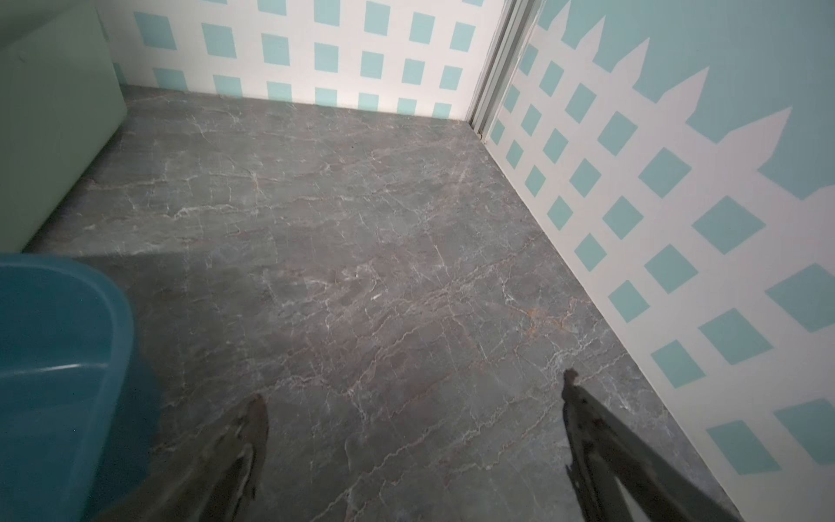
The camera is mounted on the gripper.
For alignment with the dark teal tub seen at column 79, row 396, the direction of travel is left.
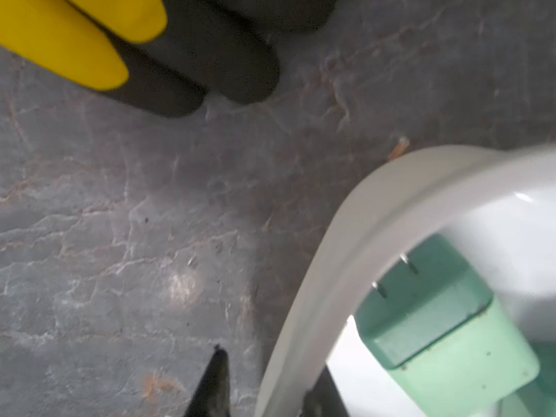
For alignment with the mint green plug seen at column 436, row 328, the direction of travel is right.
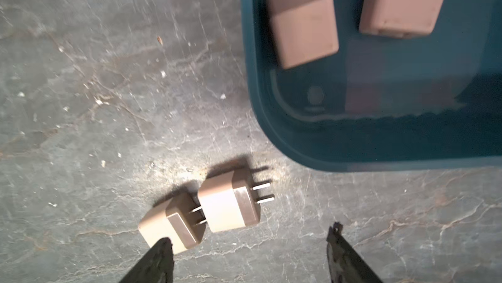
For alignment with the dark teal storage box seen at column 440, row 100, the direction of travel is right.
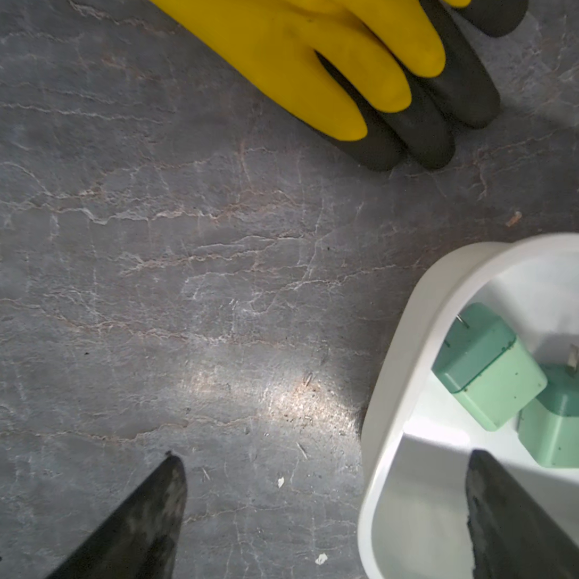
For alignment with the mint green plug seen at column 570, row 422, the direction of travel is right.
